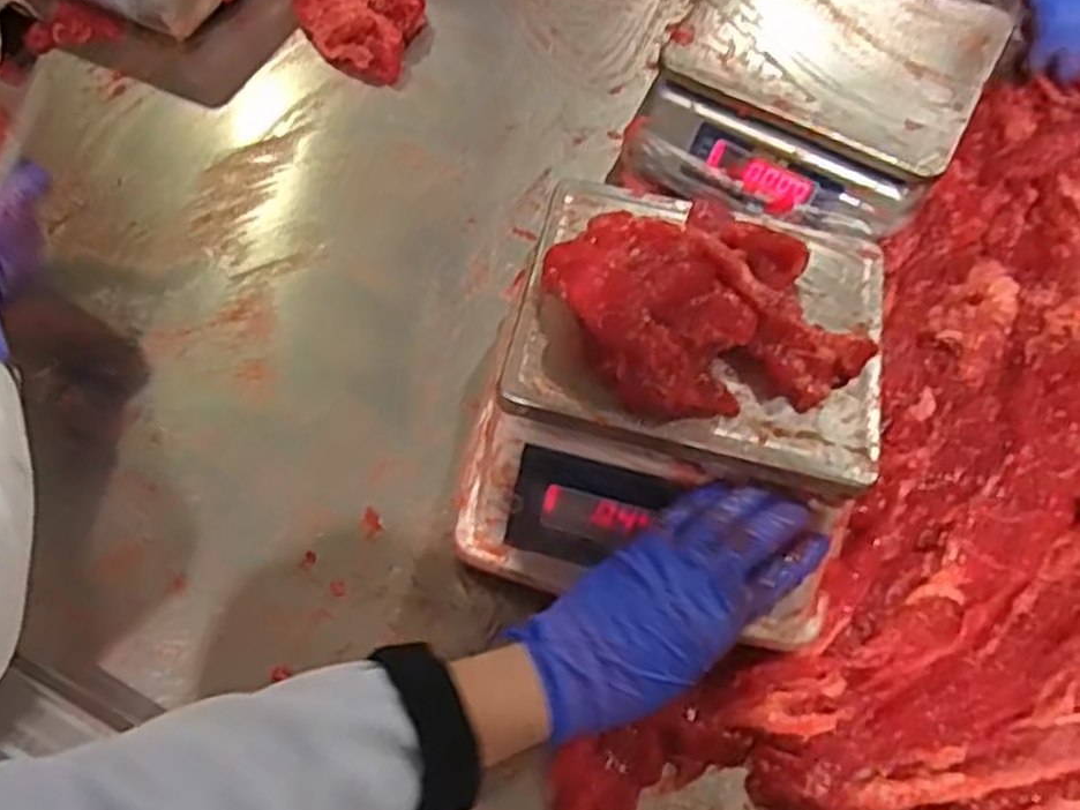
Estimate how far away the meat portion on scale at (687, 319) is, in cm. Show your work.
Edge pixels: (586, 346), (878, 346)
Actual size ≈ 16.5 cm
Size in the image = 878 - 586 = 292 px
Focal length ≈ 860 px
Depth = focal length * actual size / size in the image = 860 * 16.5 / 292 = 48.6 cm
